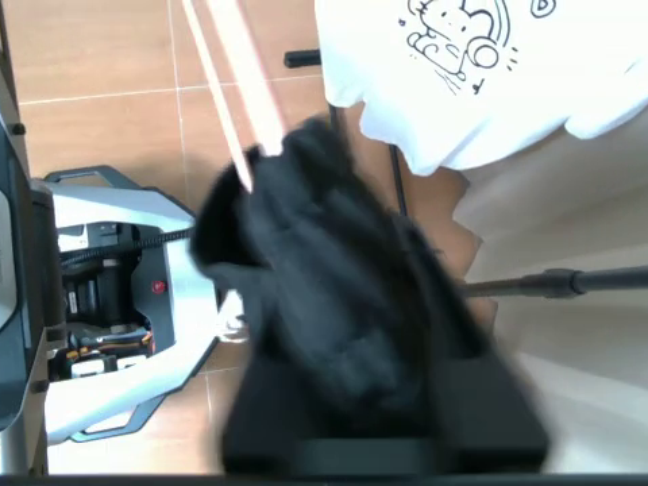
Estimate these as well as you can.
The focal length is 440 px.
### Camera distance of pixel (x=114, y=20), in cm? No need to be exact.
Depth: 133 centimetres.

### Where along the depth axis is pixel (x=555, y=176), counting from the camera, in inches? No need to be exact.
The depth is 34 inches.

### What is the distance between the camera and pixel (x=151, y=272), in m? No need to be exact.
Pixel (x=151, y=272) sits about 1.04 metres away.

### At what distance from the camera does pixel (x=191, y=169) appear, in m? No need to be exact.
1.31 metres from the camera.

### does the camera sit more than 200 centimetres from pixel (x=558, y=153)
Nope

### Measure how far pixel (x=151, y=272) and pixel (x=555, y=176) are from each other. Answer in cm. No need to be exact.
Roughly 92 centimetres in a straight line.

